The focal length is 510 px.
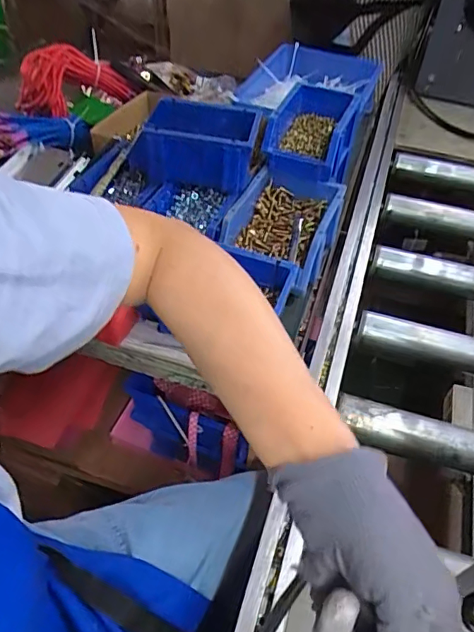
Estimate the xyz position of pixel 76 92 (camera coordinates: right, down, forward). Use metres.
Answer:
(-0.300, -0.417, 0.974)

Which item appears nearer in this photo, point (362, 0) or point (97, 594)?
point (97, 594)

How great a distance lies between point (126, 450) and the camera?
0.877m

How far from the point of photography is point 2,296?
0.879 feet

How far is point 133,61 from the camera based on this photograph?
886 mm

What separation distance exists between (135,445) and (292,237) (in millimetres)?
443

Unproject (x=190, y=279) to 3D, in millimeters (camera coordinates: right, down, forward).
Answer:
(-30, -24, 335)

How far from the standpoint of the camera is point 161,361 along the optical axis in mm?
578

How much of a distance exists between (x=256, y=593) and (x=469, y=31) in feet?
3.492

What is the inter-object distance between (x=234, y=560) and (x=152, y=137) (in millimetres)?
501

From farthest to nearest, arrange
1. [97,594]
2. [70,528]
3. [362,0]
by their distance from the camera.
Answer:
1. [362,0]
2. [70,528]
3. [97,594]

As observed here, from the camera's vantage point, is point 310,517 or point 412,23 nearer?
point 310,517

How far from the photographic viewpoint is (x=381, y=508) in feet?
0.862

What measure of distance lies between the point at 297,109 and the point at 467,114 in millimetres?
496

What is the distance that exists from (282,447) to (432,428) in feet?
1.122

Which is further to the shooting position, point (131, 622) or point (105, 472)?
point (105, 472)

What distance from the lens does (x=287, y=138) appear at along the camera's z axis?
2.513ft

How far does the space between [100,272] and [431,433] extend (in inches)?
16.76

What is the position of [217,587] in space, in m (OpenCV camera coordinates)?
(-0.021, 0.288, 0.528)

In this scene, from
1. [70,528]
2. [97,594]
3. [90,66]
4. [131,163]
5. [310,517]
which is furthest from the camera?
[90,66]

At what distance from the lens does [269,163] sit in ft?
2.341

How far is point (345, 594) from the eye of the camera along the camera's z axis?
251 mm

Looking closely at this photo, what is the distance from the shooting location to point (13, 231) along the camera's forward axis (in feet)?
0.909
